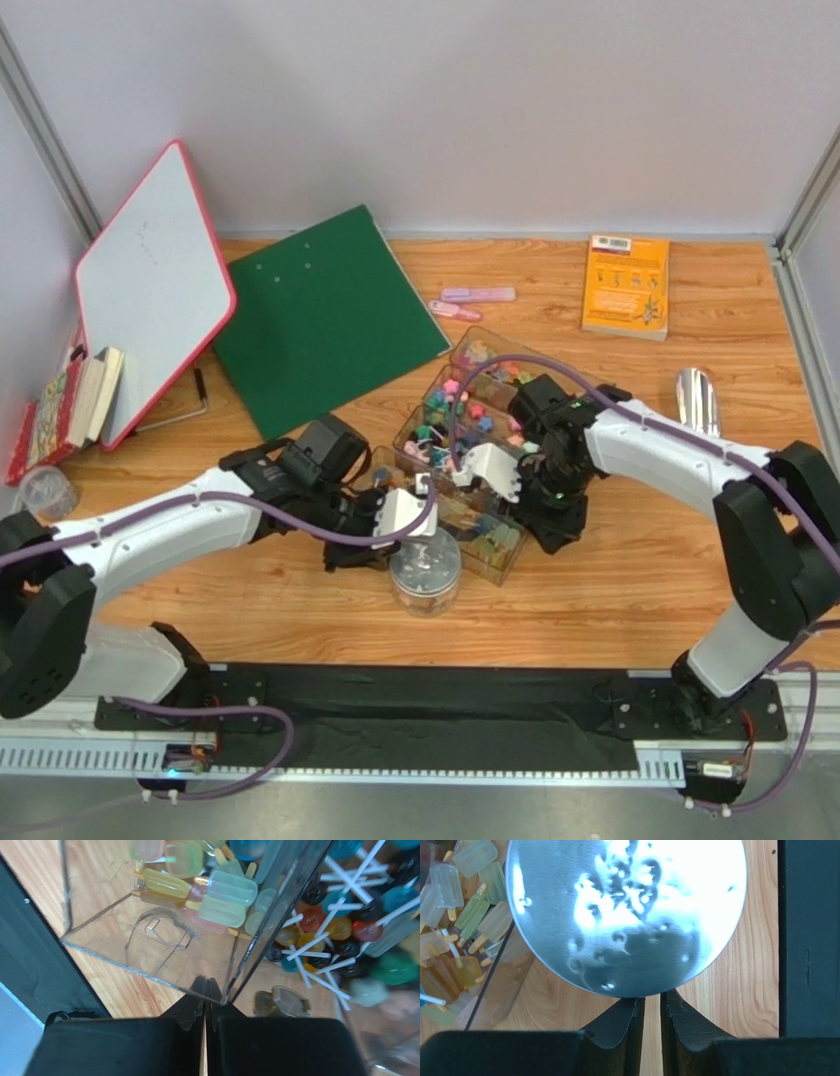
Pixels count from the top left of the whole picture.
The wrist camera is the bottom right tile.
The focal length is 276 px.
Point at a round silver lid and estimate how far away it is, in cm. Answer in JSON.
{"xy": [626, 890], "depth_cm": 10.1}
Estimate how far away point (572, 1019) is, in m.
0.207
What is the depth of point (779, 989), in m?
0.213
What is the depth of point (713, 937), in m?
0.106
